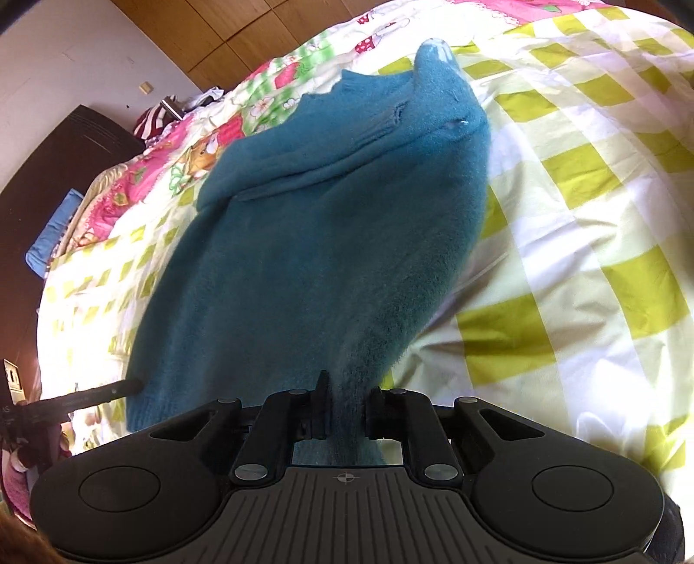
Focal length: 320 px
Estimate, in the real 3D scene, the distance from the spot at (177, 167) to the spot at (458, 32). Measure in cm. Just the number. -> 68.3
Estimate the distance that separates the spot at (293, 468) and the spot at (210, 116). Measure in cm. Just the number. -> 105.3
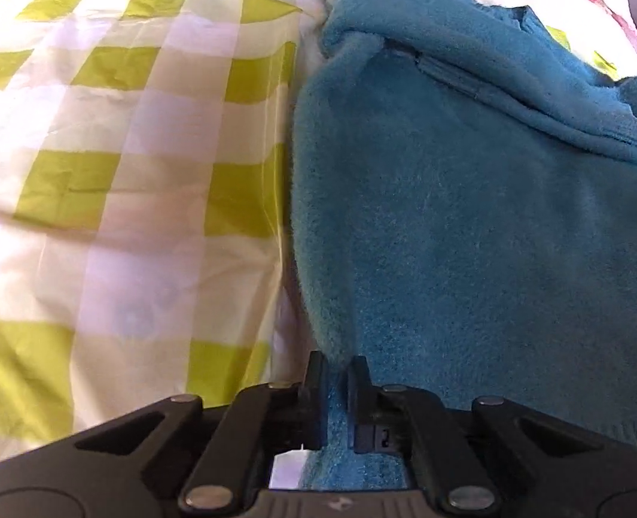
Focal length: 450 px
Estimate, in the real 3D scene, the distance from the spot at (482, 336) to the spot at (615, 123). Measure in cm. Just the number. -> 25.8
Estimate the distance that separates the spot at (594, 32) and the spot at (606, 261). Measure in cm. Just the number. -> 51.7
